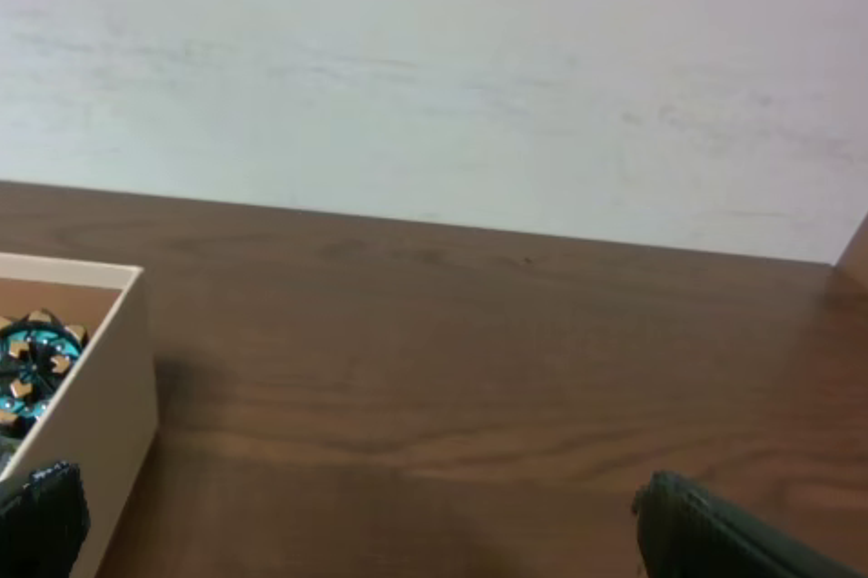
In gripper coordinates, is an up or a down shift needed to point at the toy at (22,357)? down
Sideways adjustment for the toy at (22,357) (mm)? left: 128 mm
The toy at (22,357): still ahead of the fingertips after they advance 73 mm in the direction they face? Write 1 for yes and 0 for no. 1
